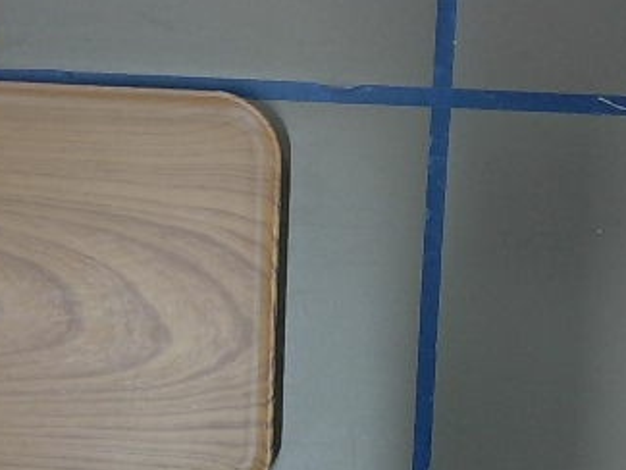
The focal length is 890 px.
Measured in 3D, the distance from the surface at column 567, row 451 to the surface at column 461, row 224 is 14.0 centimeters.
The 3D distance between the surface at column 447, row 391 and the surface at column 45, row 449 comes to 22.2 centimeters.
The surface at column 447, row 391 is at a depth of 48.0 centimeters.
The surface at column 461, row 224 is at a depth of 47.0 centimeters.
The distance between the lens and the surface at column 567, row 451 is 47.9 centimeters.
